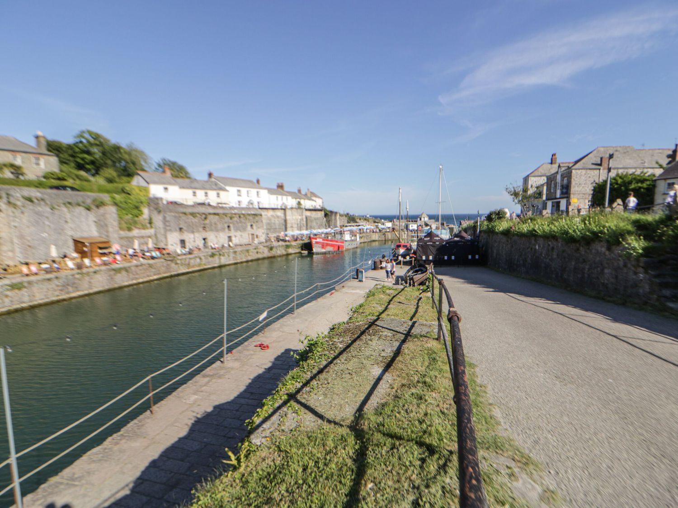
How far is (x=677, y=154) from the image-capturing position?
34594 mm

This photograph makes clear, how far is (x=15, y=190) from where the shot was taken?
24.0 meters

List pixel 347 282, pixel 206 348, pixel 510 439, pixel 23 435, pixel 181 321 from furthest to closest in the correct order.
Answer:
pixel 347 282, pixel 181 321, pixel 206 348, pixel 23 435, pixel 510 439

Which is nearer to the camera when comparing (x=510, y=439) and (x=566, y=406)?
(x=510, y=439)

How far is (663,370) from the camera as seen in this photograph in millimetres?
5469

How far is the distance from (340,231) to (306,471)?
66.6m

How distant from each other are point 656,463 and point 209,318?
64.8 ft

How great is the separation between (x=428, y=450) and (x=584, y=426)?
215cm

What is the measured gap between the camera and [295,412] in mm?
4465

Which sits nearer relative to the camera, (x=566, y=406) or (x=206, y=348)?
(x=566, y=406)

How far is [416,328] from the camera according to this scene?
764cm

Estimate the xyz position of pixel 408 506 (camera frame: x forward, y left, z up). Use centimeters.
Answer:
(274, -59, -215)

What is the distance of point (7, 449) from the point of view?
835cm

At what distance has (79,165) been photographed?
59938 mm

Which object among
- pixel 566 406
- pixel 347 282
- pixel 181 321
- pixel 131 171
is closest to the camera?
pixel 566 406

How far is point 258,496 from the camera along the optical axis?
122 inches

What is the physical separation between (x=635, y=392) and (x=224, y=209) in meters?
49.9

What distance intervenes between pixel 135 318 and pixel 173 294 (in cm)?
605

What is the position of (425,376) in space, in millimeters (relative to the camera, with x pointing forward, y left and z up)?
(5152, -1380, -1952)

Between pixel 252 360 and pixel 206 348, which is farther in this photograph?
pixel 206 348

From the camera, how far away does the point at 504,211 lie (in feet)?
104

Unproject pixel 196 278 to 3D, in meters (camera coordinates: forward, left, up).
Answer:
(32.75, 14.40, -2.47)

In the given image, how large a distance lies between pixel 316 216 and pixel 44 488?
228 ft
